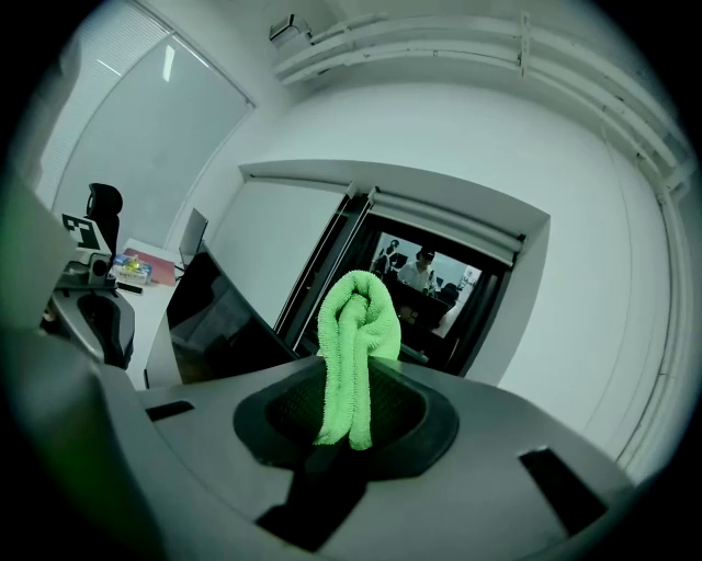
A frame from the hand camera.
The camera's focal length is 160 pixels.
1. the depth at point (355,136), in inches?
27.8
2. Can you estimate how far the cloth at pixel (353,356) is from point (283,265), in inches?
34.7
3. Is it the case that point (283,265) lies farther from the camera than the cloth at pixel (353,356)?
Yes
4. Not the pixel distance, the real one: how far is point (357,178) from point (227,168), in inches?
54.7
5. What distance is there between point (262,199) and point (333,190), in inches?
25.7
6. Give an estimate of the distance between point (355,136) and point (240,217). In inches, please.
43.3
